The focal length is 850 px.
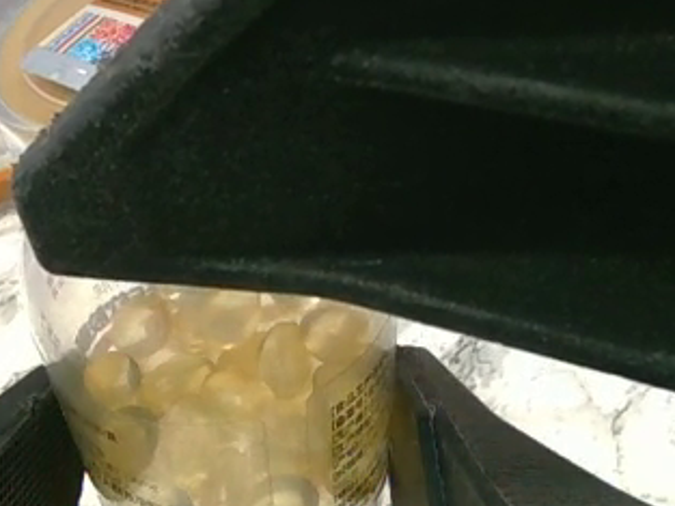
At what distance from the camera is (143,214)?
6.9 centimetres

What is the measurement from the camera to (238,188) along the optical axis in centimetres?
6.7

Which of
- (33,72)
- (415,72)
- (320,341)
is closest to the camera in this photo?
(415,72)

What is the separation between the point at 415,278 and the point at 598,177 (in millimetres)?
17

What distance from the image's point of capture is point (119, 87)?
6.1cm

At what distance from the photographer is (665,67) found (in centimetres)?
5.3

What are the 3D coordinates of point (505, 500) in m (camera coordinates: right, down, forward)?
(0.016, 0.024, 0.082)

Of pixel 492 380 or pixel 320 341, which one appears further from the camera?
pixel 492 380

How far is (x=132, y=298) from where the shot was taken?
0.313 feet

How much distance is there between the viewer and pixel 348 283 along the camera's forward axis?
72 millimetres

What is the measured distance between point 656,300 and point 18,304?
43.2 cm

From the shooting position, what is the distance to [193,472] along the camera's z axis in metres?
0.107

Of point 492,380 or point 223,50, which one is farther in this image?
point 492,380

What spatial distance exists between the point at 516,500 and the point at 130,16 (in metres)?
0.061

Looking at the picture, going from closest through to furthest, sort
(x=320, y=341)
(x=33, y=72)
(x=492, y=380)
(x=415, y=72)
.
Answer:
(x=415, y=72) → (x=33, y=72) → (x=320, y=341) → (x=492, y=380)

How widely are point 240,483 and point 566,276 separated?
0.188 feet

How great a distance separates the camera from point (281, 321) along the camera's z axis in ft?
0.322

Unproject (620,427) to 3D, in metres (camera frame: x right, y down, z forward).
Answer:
(0.124, 0.077, 0.378)

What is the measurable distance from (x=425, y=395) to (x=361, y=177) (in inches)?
2.38

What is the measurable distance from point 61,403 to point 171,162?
0.204ft

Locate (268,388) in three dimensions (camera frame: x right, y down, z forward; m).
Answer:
(-0.008, 0.016, 0.101)

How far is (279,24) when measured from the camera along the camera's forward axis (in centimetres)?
5.5

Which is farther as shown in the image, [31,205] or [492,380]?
[492,380]
